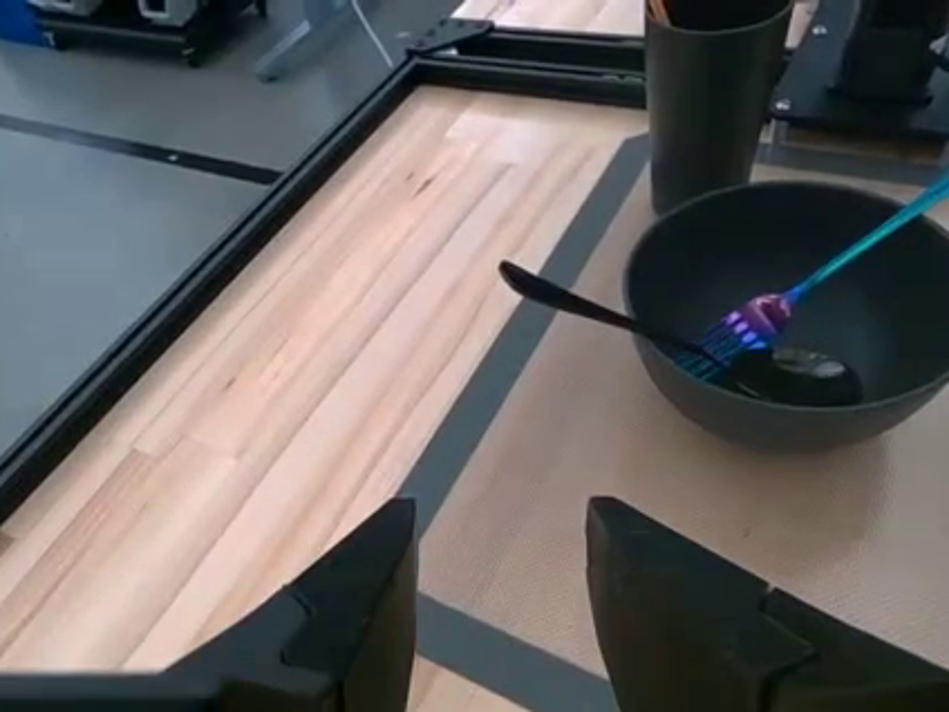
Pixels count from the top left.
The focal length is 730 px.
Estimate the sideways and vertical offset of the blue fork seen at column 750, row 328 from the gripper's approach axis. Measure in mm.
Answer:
right 147, then down 31
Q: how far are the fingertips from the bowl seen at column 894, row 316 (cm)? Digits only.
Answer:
32.4
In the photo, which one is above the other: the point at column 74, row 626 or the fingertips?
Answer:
The fingertips
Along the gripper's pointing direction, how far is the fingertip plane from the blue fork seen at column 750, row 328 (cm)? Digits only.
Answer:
26.4
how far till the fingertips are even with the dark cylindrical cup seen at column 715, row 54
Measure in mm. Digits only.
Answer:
314
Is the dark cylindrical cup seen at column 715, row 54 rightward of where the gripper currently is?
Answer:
Yes
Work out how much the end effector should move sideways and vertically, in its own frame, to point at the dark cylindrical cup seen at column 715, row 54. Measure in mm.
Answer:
right 130, then up 101
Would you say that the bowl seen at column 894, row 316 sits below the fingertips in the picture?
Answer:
No
